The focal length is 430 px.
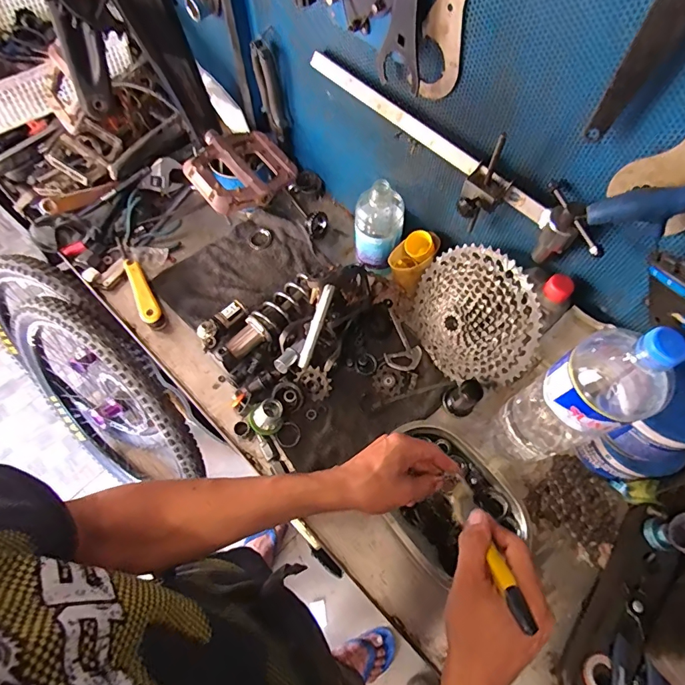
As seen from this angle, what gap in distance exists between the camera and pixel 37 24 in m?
0.791

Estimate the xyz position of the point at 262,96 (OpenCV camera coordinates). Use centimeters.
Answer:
(-13.2, -40.3, 69.9)

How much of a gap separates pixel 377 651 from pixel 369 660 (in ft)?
0.098

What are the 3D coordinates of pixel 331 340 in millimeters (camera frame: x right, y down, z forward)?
(-17, -4, 663)

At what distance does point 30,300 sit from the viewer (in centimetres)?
100.5

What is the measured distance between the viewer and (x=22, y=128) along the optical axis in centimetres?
75.7

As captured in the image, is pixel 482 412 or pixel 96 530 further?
pixel 482 412

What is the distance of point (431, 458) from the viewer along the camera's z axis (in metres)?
0.476

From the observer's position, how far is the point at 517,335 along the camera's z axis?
1.770 ft

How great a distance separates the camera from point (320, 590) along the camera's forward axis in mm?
1249

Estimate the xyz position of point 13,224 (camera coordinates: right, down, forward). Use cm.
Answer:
(-146.5, -52.4, 189.7)

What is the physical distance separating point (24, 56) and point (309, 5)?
618 mm

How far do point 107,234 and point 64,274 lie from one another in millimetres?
355

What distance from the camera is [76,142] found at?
754mm

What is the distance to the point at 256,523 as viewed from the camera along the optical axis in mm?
412

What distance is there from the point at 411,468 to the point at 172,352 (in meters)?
0.417

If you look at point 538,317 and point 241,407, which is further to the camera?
point 241,407

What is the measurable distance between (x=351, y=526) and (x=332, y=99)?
0.604 metres

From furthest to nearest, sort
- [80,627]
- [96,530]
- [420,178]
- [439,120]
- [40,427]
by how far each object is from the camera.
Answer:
1. [40,427]
2. [420,178]
3. [439,120]
4. [96,530]
5. [80,627]

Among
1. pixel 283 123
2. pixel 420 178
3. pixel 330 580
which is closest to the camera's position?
pixel 420 178

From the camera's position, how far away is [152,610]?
0.913ft

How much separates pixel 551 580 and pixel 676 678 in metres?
0.138
